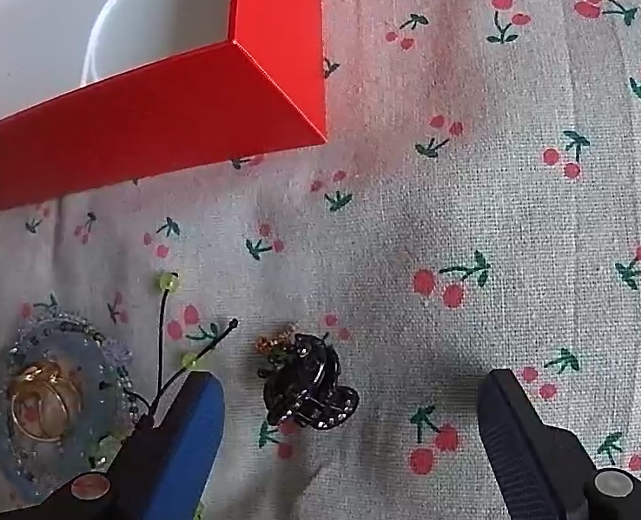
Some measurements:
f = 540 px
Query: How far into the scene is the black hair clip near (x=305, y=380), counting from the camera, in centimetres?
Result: That's 13.2 cm.
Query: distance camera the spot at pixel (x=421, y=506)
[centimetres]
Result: Around 12.1 cm.
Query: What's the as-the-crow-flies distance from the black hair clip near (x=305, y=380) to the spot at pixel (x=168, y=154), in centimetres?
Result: The distance is about 7.6 cm.
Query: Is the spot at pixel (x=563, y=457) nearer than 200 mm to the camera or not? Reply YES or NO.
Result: YES
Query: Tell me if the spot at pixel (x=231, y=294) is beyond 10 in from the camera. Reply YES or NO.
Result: NO
